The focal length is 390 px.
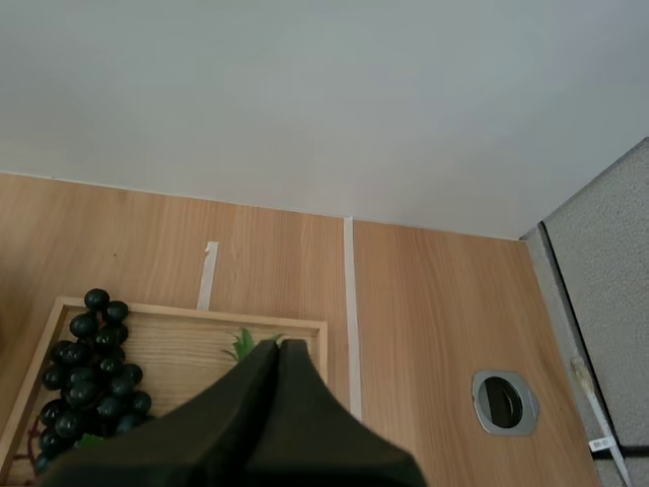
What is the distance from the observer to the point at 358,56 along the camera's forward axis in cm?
31.6

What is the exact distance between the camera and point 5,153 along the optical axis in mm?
416

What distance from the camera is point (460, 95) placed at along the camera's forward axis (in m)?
0.35

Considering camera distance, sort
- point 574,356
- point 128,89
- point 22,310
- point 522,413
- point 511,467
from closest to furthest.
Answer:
point 128,89, point 22,310, point 511,467, point 522,413, point 574,356

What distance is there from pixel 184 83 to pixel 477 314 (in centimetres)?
41.3

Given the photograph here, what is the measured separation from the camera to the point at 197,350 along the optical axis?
0.39m

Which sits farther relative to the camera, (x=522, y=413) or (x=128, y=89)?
(x=522, y=413)

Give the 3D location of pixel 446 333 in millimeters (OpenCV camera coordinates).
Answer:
(142, 102, 467)

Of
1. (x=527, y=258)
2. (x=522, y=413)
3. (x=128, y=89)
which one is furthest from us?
(x=527, y=258)

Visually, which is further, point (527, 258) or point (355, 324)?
point (527, 258)

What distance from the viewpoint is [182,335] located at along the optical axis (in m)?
0.39

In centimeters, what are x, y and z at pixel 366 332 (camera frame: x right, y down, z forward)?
(4.5, 9.6, 44.5)

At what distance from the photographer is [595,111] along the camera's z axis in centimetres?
36.6

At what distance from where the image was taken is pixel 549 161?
427mm

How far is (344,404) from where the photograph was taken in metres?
0.40

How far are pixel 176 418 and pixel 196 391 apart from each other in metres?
0.34

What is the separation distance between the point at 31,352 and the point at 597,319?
591mm

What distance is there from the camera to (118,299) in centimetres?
40.0

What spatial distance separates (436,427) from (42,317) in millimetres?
410

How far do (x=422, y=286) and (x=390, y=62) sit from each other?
0.892 ft

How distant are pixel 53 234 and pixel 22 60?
0.18 m

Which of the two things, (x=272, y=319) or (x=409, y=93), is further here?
(x=272, y=319)

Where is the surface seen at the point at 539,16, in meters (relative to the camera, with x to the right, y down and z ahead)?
(0.158, -0.171, 0.289)
